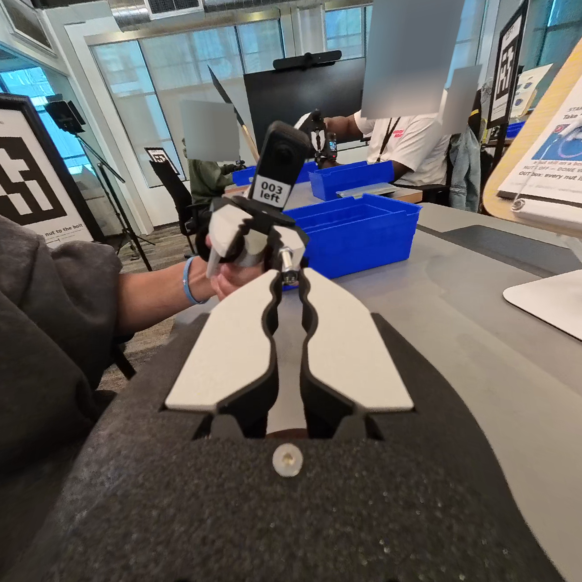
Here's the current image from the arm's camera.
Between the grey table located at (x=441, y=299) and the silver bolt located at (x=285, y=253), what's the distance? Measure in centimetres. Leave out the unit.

31.3

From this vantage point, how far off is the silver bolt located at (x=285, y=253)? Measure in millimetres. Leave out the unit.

150

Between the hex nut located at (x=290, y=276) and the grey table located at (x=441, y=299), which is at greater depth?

grey table

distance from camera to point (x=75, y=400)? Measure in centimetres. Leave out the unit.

29.5

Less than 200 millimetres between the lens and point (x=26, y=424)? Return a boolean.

False

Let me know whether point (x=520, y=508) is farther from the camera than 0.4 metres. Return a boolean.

False

